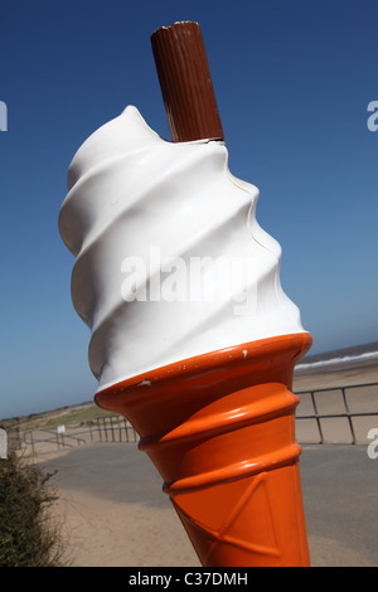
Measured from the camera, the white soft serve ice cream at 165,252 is 204 cm away.
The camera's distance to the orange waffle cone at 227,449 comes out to 201 cm.
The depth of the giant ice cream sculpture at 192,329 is 199 cm.
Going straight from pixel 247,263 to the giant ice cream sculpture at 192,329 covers 25 cm.
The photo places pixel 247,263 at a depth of 210 cm.
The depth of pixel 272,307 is 212 cm.
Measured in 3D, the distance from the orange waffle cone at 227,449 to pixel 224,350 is 26 cm.
